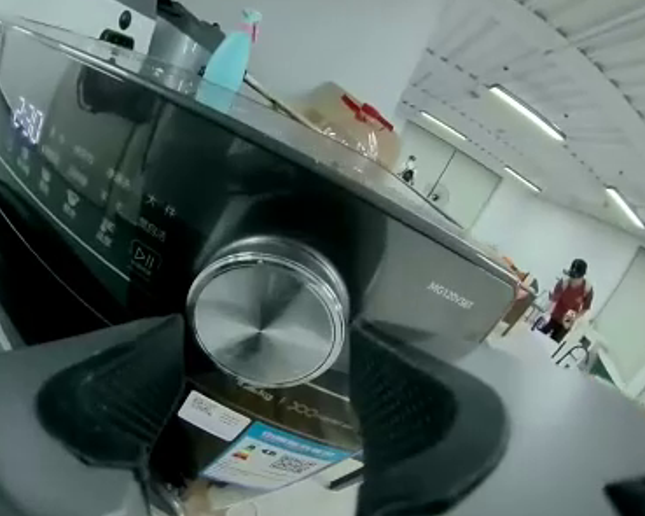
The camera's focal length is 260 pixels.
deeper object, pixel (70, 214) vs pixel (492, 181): pixel (492, 181)
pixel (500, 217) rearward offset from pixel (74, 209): 535.2 cm
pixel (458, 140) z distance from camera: 536.1 cm
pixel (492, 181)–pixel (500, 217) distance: 105.8 cm
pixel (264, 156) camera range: 9.3 cm
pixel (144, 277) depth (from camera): 11.2 cm
